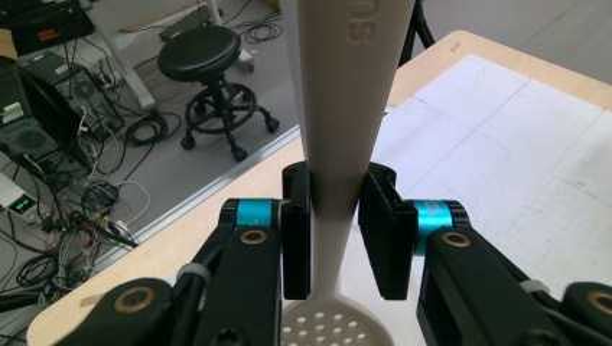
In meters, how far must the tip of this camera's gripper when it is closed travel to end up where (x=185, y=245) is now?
0.401

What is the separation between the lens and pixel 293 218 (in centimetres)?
7.7

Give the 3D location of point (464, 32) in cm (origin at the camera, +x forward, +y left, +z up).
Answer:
(73.6, -37.3, 33.4)

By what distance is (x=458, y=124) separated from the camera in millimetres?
544

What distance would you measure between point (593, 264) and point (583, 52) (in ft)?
6.096

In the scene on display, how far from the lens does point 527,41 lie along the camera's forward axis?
176.4cm

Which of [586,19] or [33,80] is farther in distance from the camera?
[586,19]

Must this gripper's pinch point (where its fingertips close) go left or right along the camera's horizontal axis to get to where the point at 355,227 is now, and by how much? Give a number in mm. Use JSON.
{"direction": "right", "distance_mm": 58}

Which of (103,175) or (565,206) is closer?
(565,206)

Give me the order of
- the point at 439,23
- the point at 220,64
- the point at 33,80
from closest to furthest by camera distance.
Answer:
the point at 220,64 → the point at 33,80 → the point at 439,23

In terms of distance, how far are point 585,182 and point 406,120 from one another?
27.5 cm

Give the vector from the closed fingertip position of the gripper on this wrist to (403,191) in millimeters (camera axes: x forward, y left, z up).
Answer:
(358, -137, -19)

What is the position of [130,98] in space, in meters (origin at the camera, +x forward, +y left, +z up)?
(1.719, 0.969, 0.412)

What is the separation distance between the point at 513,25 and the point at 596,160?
5.993 ft

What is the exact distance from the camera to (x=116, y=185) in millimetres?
1390

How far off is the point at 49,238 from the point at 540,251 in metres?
1.603

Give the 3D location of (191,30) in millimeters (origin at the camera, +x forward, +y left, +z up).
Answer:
(1235, 456, 565)

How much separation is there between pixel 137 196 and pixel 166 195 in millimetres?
130

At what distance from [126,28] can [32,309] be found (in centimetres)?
184.3

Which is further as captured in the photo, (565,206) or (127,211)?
(127,211)

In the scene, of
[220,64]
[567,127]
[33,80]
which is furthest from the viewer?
[33,80]

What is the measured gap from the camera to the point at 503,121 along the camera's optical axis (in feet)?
1.771

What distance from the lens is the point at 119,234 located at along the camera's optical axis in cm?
123.1

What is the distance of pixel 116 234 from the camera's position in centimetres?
123.2

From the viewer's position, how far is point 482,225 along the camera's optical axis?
428mm

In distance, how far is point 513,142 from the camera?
0.511 meters

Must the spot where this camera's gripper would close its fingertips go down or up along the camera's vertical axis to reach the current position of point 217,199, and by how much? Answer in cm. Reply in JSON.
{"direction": "down", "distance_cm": 3.5}
